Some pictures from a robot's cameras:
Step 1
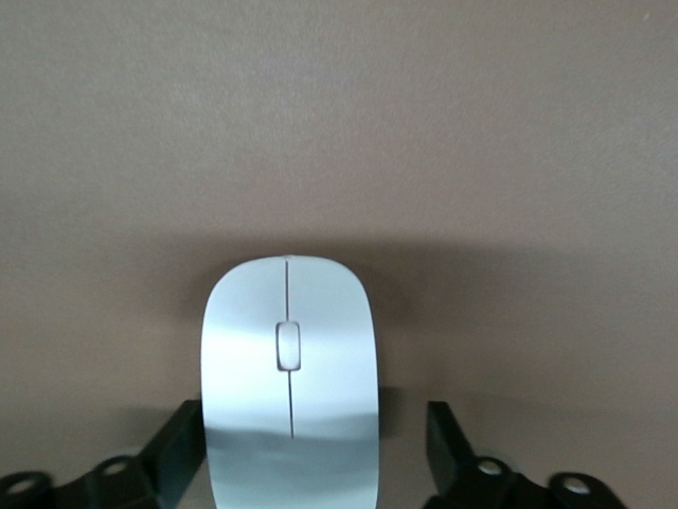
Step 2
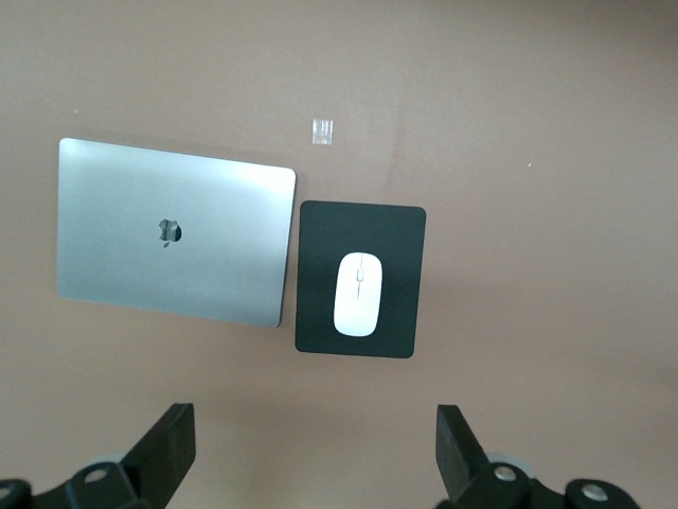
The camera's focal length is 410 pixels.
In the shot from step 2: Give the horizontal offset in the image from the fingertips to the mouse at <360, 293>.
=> Right: 34 mm
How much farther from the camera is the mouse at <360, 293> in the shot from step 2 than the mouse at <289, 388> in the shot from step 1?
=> 415 mm
